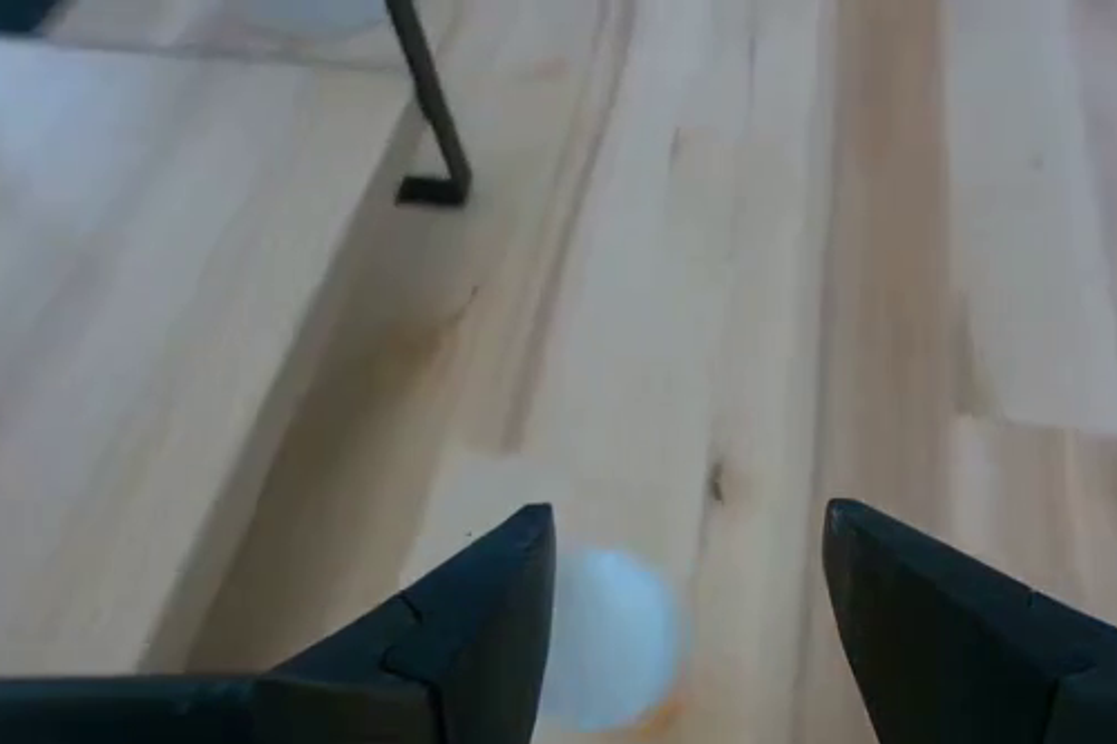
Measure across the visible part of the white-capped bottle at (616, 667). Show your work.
Physical size: about 4.1 cm
Edge pixels: (610, 732), (629, 552)
Size in pixels = sqrt((629 - 610)^2 + (732 - 552)^2) = 181 px
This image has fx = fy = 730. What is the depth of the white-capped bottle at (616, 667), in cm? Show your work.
Distance = focal length * physical size / size in pixels = 730 * 4.1 / 181 = 16.5 cm
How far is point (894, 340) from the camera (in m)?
0.201
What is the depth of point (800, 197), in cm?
22.7
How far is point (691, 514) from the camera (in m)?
0.181
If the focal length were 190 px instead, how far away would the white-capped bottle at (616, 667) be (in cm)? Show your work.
Distance = focal length * physical size / size in pixels = 190 * 4.1 / 181 = 4.3 cm
